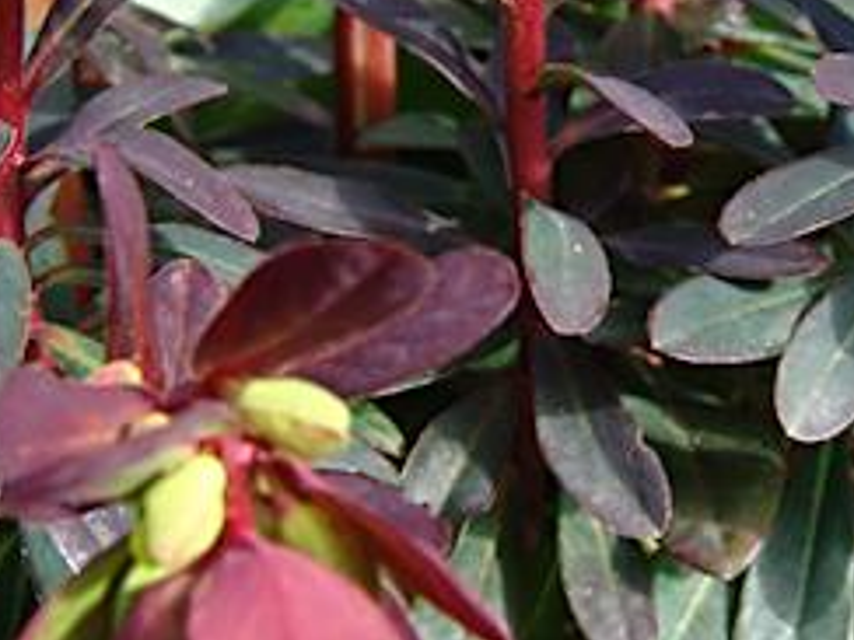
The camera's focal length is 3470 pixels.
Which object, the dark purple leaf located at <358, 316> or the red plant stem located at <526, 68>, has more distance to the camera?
That's the red plant stem.
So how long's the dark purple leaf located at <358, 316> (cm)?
About 3.2 cm, I think.
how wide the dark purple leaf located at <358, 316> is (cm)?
That'd be about 1.5 cm.
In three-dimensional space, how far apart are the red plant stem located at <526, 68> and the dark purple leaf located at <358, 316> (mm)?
It's about 107 mm.
